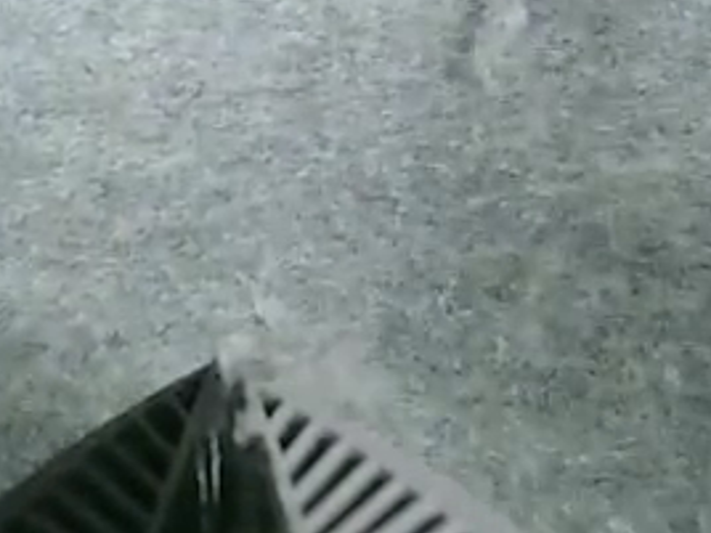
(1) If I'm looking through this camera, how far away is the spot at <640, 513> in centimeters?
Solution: 21 cm, roughly.
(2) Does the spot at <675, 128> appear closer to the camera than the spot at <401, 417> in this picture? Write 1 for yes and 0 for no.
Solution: 0
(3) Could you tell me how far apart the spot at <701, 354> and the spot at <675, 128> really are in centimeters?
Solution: The distance is about 6 cm.
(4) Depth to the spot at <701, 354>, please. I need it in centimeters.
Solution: 23 cm, roughly.
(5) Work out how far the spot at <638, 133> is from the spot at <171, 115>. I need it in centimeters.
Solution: I'd say 10 cm.
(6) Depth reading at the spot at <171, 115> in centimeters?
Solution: About 27 cm from the camera.
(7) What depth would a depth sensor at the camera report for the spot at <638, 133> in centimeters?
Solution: About 26 cm from the camera.
